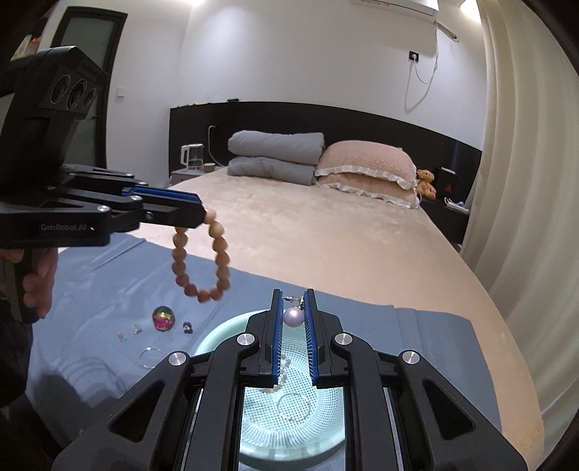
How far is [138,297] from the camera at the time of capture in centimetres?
36.2

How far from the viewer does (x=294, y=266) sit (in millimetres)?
527

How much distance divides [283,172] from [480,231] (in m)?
1.354

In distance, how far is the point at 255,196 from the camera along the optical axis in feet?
3.252

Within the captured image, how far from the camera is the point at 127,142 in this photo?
1436 mm

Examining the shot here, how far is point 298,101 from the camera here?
1.535 m

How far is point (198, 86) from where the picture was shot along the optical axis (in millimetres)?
1669

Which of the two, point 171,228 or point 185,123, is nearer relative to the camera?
point 171,228

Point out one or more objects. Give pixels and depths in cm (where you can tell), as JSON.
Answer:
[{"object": "pearl earring", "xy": [293, 318], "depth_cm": 10.9}, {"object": "faceted gem", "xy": [164, 318], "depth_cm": 31.6}, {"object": "mint basket", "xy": [217, 335], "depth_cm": 25.0}, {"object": "blue cloth", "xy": [91, 290]}, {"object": "beaded bracelet", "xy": [201, 259]}]

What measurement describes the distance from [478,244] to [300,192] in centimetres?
120.1

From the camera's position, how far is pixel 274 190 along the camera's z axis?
3.704 ft

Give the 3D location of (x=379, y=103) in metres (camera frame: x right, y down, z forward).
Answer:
(0.697, -1.044, 1.373)

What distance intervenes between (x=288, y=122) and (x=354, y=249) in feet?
4.433

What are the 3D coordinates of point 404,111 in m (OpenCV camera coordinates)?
(0.889, -0.984, 1.339)

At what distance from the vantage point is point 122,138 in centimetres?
137.3

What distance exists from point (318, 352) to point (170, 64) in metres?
2.598

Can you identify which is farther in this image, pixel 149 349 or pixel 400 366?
pixel 149 349

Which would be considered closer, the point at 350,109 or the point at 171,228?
the point at 171,228
